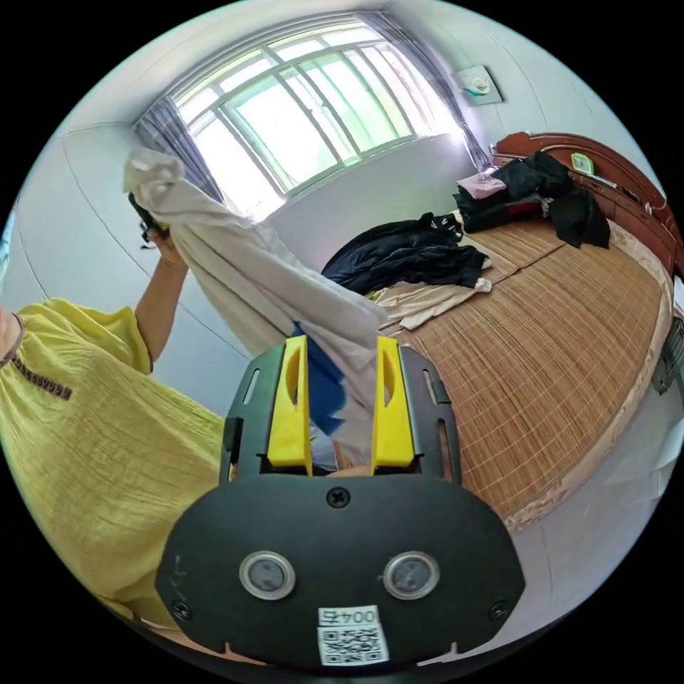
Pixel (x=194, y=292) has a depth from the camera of 99.6 cm.
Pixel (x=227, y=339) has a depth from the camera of 115.3 cm.
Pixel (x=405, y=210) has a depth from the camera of 164.0 cm.
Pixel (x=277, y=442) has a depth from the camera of 6.4 cm.
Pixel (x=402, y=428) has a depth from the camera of 6.8 cm.
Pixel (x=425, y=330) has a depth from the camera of 73.8 cm.
